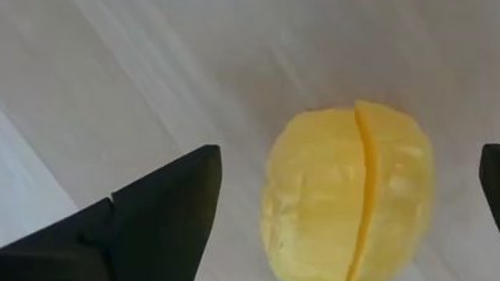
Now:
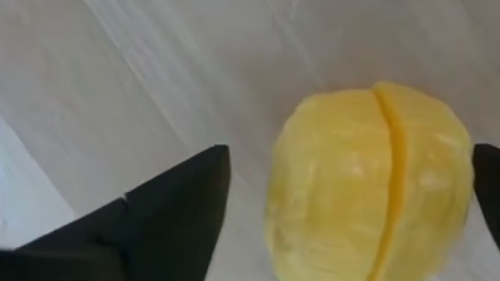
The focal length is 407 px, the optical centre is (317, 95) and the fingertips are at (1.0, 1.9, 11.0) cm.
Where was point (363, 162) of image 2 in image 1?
[342, 172]
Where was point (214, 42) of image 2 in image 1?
[210, 61]
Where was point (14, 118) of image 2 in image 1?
[27, 132]
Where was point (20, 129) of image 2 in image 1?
[33, 141]
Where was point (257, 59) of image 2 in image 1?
[249, 77]
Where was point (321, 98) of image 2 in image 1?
[308, 116]
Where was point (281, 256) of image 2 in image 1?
[275, 252]
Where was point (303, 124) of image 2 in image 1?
[293, 140]
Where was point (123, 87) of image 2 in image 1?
[127, 101]
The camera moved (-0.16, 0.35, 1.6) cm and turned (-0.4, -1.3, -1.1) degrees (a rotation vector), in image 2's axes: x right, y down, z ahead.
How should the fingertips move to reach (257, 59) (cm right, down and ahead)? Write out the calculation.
In image 1: (249, 77)
Lens distortion: small
Without the rotation = (249, 77) rotated by (0.4, 1.3, 1.1) degrees = (259, 73)
Shift in y = 73 - 59 = 14 px
Pixels from centre = 73 - 95 = -22 px
Depth = (focal length * move down - pixels from centre * move ahead) / shift = (407 * 0.35 - (-22) * 1.6) / 14 = (142.45 - (-35.2)) / 14 = 177.65 / 14 = 12.7 cm
Right of the camera = (x - centre x) * depth / focal length = (257 - 317) * 12.7 / 407 = -1.9 cm
Down from the camera = (y - centre y) * depth / focal length = (59 - 95) * 12.7 / 407 = -1.1 cm
Offset = (right, down, depth) - fingertips = (-1.9, -1.1, 12.7) - (1.0, 1.9, 11.0) = (-2.9, -3.0, 1.7) cm
Is that point where the fingertips would close? no
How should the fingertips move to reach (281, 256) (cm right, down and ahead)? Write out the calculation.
In image 1: (275, 252)
Lens distortion: small, but the parallax is too slight for a reliable depth
Depth ≈ 9.0 cm
Right of the camera = (x - centre x) * depth / focal length = (281 - 317) * 9.0 / 407 = -0.8 cm
Down from the camera = (y - centre y) * depth / focal length = (256 - 95) * 9.0 / 407 = 3.6 cm
Offset = (right, down, depth) - fingertips = (-0.8, 3.6, 9.0) - (1.0, 1.9, 11.0) = (-1.8, 1.7, -2.0) cm
Is that point where the fingertips would close? yes
